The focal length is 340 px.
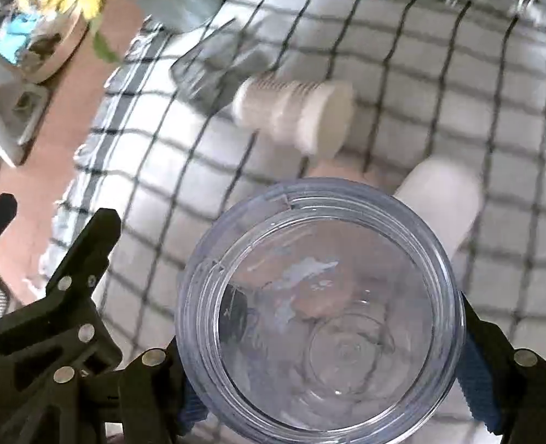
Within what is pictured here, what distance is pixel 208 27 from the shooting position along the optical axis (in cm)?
38.4

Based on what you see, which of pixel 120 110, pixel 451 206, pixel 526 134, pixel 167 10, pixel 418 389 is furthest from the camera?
pixel 120 110

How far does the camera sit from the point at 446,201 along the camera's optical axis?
8.47 inches

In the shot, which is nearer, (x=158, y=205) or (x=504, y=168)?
(x=504, y=168)

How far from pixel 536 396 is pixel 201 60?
1.170 feet

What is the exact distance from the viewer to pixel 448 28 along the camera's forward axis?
295 millimetres

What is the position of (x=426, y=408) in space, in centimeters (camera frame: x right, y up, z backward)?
(3.9, -5.2, -7.5)

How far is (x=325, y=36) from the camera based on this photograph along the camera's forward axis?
33.4 centimetres

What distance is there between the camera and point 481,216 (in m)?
0.26

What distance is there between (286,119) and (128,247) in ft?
0.74

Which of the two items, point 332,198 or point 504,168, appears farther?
point 504,168

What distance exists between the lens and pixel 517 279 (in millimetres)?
240

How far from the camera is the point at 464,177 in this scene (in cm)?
21.7

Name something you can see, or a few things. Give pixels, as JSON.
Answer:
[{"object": "clear plastic cup", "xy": [321, 319]}]

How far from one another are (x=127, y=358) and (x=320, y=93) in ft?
1.10

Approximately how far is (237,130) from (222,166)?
0.04 m

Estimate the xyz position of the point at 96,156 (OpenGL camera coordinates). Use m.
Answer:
(-0.234, 0.079, -0.391)

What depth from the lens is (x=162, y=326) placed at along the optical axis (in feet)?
1.07
